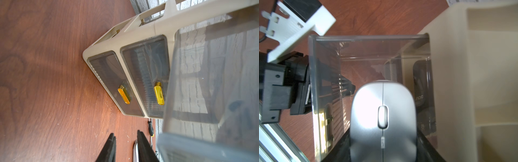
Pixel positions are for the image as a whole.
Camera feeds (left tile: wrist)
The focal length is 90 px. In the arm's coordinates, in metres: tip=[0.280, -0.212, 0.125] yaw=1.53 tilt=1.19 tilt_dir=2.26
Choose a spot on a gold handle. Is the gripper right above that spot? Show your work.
Gold handle: pixel (124, 96)
Going straight down, the gripper lands at: (67, 123)
Gap right in the picture ≈ 0.079 m
Gap up in the picture ≈ 0.043 m
Picture right, in the arm's axes = (cos(yaw), sin(yaw)) = (cos(1.53), sin(1.53)) = (0.041, 0.999)
Picture up, in the arm's axes = (-sin(yaw), cos(yaw)) = (-0.999, 0.041)
Move = gap right * picture right + gap up * picture up = 0.079 * (0.041, 0.999) + 0.043 * (-0.999, 0.041) = (-0.040, 0.081) m
New position = tip + move = (0.280, -0.212) + (-0.040, 0.081) = (0.240, -0.131) m
Distance to move = sqrt((-0.040)^2 + 0.081^2) = 0.090 m
Lined up (within 0.02 m)? 0.090 >= 0.02, so no
